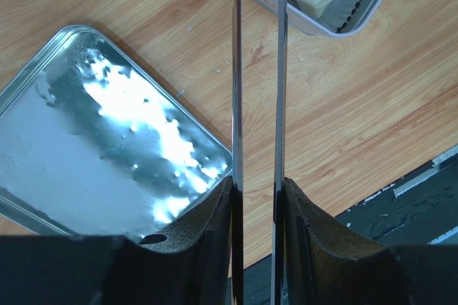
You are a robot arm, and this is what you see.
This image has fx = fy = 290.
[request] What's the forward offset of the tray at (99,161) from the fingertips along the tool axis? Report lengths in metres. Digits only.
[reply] 0.077
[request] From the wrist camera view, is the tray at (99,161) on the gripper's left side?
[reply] Yes
